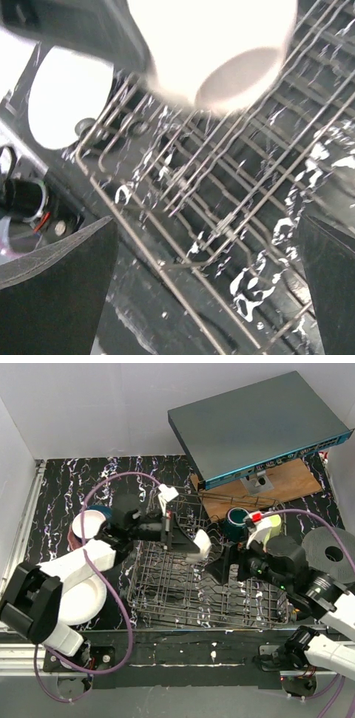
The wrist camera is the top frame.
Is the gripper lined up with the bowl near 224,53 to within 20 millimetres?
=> no
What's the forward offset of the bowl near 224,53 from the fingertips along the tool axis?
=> 4.4 centimetres
